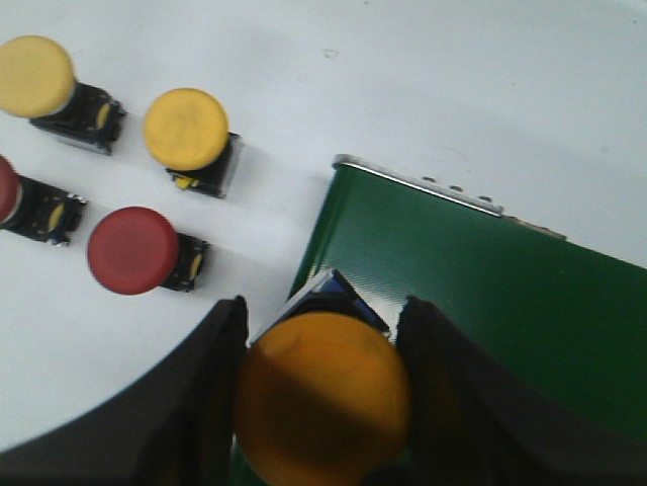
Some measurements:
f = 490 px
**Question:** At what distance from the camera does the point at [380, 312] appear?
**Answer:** 0.223 meters

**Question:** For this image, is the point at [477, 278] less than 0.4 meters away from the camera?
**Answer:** yes

